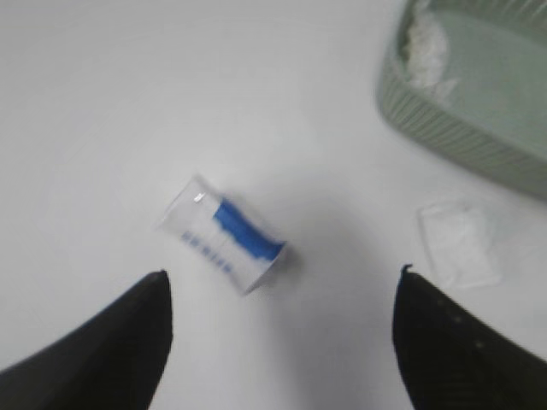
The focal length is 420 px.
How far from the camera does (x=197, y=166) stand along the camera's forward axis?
336 mm

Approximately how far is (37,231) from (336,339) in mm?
243

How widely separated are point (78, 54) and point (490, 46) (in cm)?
34.2

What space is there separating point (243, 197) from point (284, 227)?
40mm

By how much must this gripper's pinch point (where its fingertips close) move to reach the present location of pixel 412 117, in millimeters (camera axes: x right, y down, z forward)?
(88, -82, 158)

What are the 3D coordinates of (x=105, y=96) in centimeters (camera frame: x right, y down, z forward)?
(-13.8, -7.8, 34.3)

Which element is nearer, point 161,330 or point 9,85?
point 161,330

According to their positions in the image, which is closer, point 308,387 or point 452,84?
point 308,387

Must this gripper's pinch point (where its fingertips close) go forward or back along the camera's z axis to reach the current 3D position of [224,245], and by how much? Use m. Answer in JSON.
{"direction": "forward", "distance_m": 0.110}

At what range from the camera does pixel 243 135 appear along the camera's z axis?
34.1 cm

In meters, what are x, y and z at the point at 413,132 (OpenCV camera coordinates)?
(0.100, -0.043, 0.307)

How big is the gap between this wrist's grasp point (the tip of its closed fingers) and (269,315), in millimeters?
209

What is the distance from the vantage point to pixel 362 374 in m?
0.315

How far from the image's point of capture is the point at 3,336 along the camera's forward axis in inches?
12.37

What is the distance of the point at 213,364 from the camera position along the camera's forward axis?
1.031ft

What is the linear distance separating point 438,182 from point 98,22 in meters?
0.309

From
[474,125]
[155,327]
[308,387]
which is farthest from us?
[308,387]

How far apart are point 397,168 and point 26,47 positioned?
1.046 feet

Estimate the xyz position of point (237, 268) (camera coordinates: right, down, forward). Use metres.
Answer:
(-0.021, 0.042, 0.230)

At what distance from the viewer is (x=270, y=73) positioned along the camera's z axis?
1.147 feet

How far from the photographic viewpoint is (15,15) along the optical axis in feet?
1.154

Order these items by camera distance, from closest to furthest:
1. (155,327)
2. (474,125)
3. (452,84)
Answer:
(155,327) < (474,125) < (452,84)

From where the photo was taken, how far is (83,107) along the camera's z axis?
34.1 centimetres

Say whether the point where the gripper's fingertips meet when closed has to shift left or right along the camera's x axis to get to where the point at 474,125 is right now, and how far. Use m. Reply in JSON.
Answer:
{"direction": "right", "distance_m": 0.114}

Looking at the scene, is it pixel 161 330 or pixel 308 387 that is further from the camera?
pixel 308 387

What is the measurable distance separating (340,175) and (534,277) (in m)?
0.168

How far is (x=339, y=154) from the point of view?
34.0 centimetres
